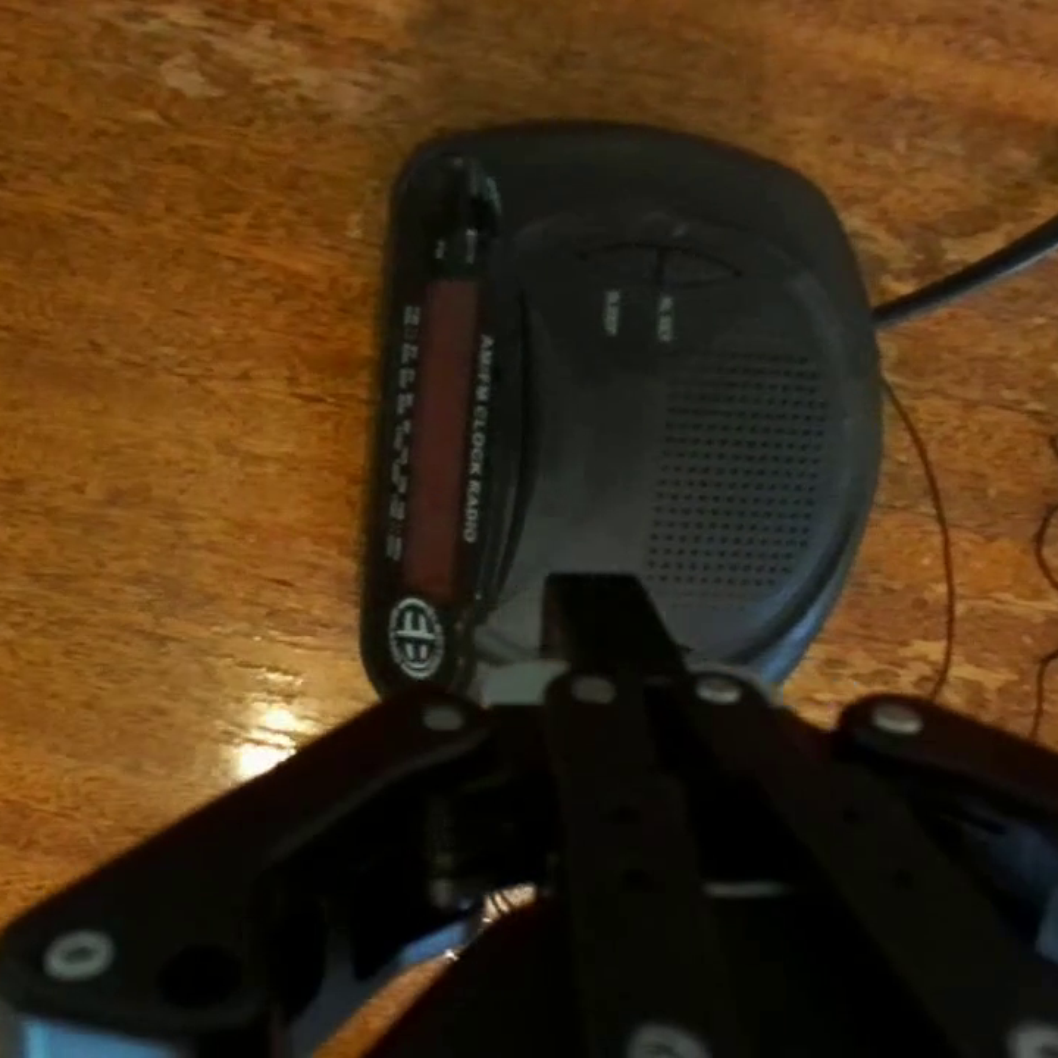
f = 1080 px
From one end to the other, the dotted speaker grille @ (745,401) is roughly 2 inches.
